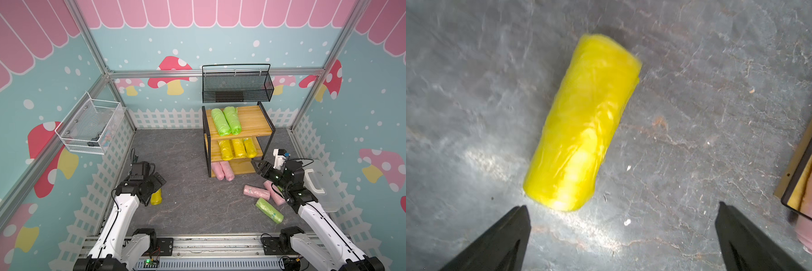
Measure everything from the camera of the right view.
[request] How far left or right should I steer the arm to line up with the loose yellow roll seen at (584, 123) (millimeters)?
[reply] 28 mm left
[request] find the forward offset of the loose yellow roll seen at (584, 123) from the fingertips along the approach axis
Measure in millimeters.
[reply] 71 mm
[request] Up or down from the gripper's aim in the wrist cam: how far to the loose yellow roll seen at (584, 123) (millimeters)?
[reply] 8 mm up
